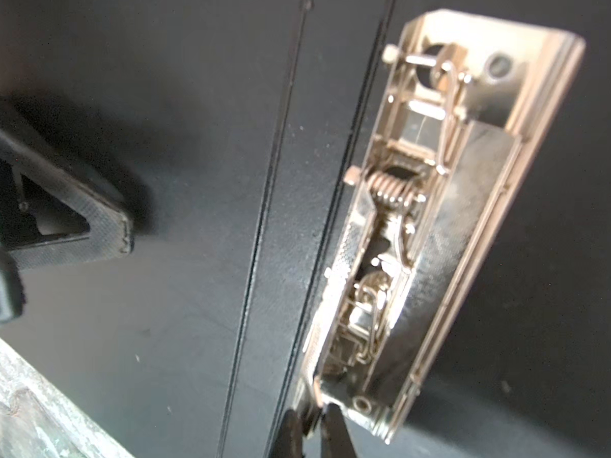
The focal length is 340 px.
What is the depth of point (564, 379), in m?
0.074
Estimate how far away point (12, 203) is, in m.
0.132
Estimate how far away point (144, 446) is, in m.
0.169
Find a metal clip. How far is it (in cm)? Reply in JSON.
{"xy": [480, 73], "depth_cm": 6.5}
